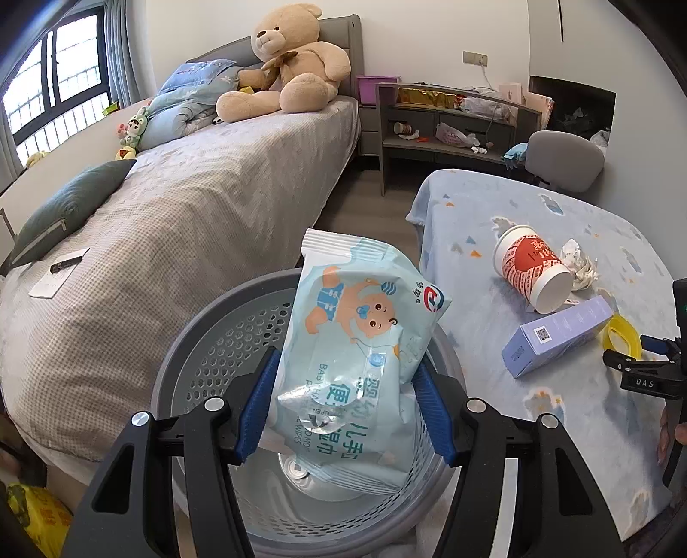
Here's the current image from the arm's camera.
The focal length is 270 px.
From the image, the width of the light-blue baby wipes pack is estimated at 2.0in.
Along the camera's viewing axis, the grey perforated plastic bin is 10.4in out.
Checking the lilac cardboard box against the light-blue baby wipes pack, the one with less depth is the light-blue baby wipes pack.
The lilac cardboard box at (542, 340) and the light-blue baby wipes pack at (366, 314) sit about 6.8in from each other.
